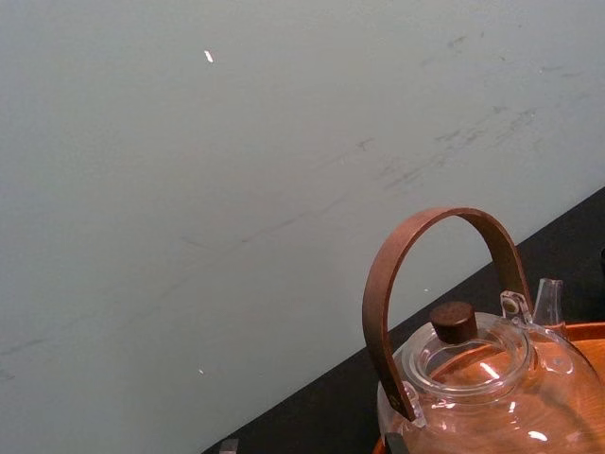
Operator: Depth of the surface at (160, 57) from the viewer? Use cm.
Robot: 34.4 centimeters
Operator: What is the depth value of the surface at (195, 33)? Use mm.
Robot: 348 millimeters
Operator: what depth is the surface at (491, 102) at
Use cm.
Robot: 44.5 centimeters
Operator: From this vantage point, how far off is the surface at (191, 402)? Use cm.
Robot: 41.1 centimeters
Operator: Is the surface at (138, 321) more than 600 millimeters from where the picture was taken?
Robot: No
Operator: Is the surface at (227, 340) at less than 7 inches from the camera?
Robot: No
